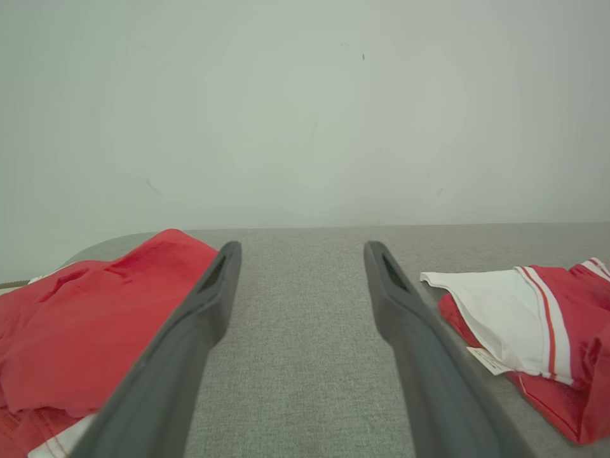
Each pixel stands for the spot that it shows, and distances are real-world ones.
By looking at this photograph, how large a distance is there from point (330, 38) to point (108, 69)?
0.367 m

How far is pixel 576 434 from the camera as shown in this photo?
0.639 feet

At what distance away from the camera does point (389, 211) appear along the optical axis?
0.633 m

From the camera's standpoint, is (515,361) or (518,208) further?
(518,208)

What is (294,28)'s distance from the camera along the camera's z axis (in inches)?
19.09

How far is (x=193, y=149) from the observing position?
21.81 inches

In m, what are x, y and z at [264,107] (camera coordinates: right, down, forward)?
(-0.072, -0.211, 0.532)

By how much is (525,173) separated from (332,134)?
1.304 feet

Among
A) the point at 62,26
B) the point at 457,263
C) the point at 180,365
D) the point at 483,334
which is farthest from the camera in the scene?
the point at 62,26

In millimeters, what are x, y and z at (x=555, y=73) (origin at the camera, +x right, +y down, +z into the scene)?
(446, -277, 539)

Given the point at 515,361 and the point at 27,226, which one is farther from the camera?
the point at 27,226

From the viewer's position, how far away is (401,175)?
1.973ft

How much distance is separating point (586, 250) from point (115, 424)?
1.756 ft

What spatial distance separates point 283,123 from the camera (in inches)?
21.48

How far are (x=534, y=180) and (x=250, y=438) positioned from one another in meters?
0.693

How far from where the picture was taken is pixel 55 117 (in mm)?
512

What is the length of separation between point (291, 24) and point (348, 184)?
0.949 ft

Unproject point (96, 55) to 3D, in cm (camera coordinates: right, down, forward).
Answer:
(-33.9, -28.2, 47.7)

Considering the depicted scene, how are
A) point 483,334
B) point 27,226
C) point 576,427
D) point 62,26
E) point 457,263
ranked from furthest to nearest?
point 27,226 > point 62,26 > point 457,263 > point 483,334 > point 576,427

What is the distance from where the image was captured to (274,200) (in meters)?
0.605

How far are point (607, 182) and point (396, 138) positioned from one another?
0.472m

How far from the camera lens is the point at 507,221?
0.660 meters
